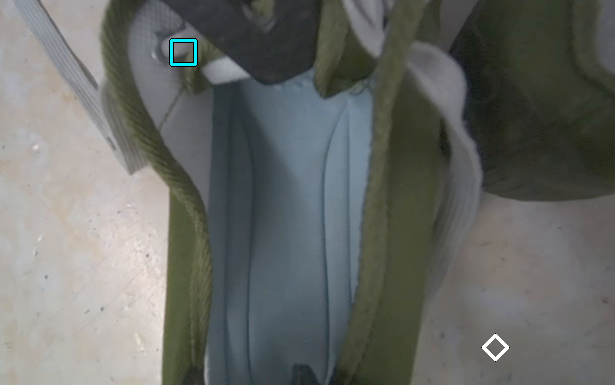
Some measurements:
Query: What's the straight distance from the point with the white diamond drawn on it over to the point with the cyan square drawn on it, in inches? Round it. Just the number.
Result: 6
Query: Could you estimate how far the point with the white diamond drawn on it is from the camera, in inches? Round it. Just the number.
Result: 6
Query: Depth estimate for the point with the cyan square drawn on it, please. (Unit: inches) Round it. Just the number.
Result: 3
